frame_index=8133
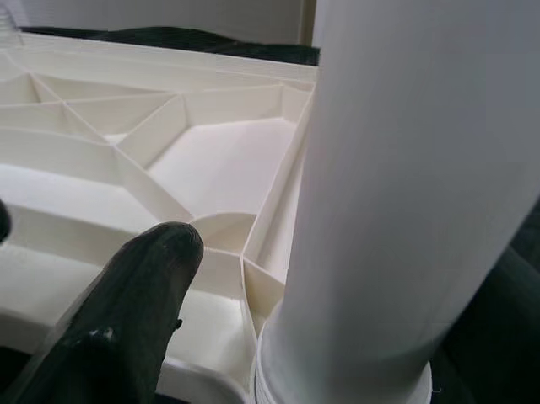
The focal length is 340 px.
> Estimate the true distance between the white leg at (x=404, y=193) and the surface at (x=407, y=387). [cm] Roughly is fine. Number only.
5
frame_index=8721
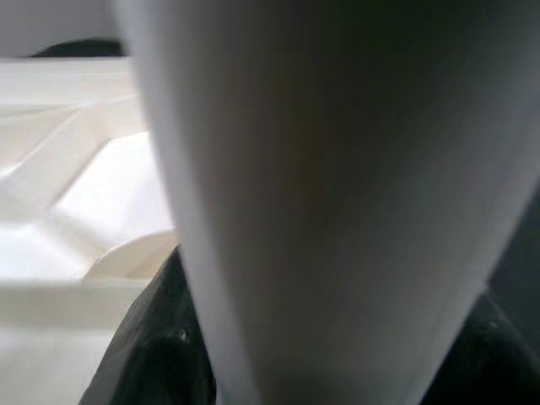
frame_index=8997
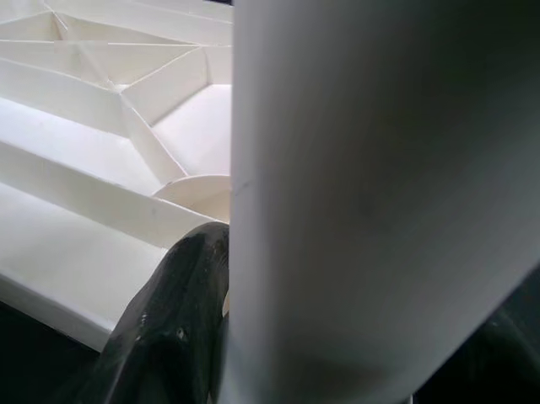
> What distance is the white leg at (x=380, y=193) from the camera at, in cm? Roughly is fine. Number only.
5
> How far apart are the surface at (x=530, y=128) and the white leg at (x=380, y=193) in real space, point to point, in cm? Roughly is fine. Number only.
2
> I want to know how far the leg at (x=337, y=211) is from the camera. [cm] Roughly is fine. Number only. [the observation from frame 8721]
5
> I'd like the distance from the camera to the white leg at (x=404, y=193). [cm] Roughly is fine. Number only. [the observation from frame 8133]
5
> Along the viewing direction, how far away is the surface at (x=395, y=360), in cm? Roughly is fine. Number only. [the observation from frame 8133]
6
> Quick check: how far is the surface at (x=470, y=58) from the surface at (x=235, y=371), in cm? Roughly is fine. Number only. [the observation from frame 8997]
6
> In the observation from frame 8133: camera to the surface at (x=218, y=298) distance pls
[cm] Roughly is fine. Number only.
15
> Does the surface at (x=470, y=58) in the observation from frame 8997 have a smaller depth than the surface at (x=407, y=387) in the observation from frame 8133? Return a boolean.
True
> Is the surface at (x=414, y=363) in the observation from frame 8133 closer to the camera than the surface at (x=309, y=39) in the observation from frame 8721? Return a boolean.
False
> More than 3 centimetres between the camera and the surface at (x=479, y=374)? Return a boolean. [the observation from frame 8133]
True
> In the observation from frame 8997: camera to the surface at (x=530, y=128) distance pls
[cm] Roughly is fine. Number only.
5
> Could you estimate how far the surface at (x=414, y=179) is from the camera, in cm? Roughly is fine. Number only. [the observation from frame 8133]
5
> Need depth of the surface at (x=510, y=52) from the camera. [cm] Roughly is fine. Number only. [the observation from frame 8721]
5
